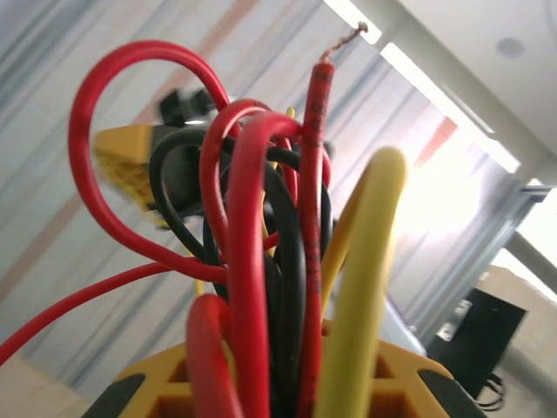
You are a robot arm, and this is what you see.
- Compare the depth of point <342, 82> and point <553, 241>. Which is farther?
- point <553, 241>
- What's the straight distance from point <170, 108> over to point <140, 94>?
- 42.5 cm
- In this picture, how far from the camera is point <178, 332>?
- 72.1 cm
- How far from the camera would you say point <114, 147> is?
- 24.5 cm
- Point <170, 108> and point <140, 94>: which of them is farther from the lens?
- point <140, 94>
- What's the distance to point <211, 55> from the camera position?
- 71.2 cm
